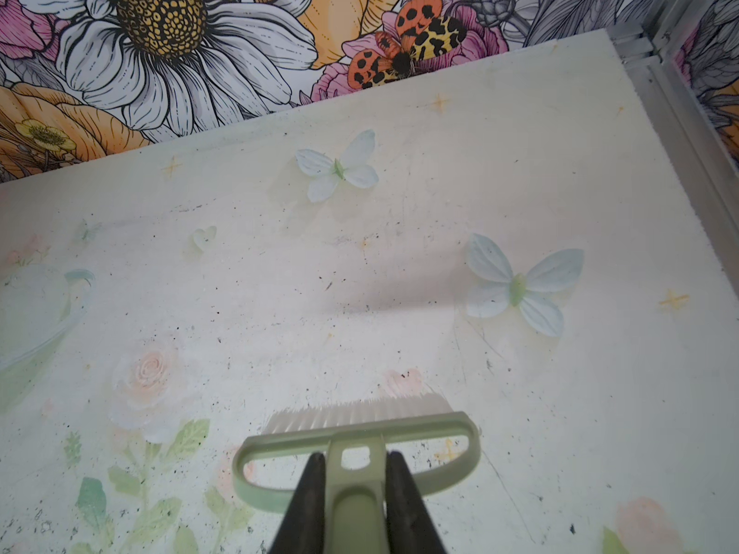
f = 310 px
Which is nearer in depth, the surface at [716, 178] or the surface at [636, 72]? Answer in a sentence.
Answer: Of the surface at [716, 178] and the surface at [636, 72], the lower depth value goes to the surface at [716, 178].
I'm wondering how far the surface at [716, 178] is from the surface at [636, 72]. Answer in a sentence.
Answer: The distance of the surface at [636, 72] from the surface at [716, 178] is about 0.146 metres.
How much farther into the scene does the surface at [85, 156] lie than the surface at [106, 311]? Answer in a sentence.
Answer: The surface at [85, 156] is farther from the camera than the surface at [106, 311] by 0.118 metres.
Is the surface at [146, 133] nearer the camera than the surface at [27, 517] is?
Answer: No
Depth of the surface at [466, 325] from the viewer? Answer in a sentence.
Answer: The distance from the camera to the surface at [466, 325] is 0.298 metres.
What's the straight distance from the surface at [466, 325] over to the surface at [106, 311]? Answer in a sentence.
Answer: In the real scene, the surface at [466, 325] and the surface at [106, 311] are separated by 0.429 metres, point to point.
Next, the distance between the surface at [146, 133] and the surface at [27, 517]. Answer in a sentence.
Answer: From the surface at [146, 133] to the surface at [27, 517] it is 0.474 metres.
